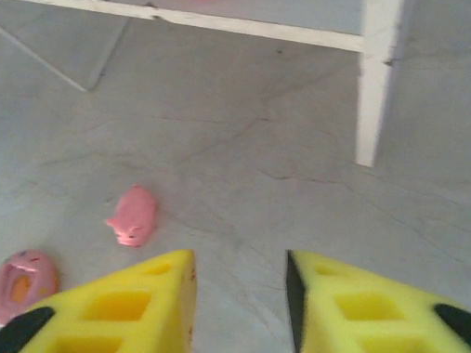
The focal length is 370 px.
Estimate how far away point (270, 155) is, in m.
0.304
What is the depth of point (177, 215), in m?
0.307
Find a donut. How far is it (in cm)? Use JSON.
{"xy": [22, 283], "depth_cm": 30.5}
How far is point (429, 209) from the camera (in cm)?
25.8
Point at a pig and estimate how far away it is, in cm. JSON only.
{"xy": [134, 215], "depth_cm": 29.2}
